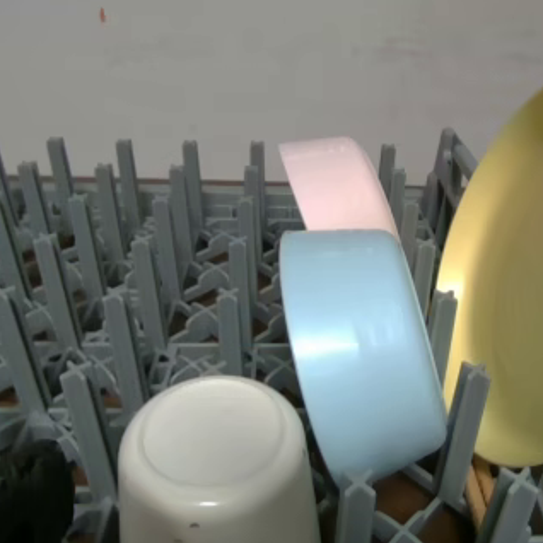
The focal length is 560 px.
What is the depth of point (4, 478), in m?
0.079
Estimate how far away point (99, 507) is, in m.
0.247
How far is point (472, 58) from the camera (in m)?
0.552
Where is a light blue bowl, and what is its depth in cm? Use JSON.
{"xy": [369, 385], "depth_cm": 19.6}
